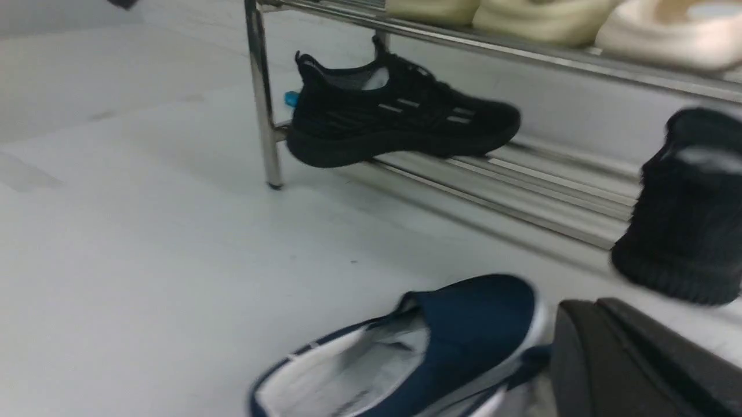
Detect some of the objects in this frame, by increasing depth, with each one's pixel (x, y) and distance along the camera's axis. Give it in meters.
navy blue slip-on shoe: [438, 350], 0.341 m
black shoe: [683, 239], 0.361 m
beige shoe: [699, 35], 0.366 m
black sneaker: [390, 103], 0.583 m
metal shoe rack: [588, 200], 0.593 m

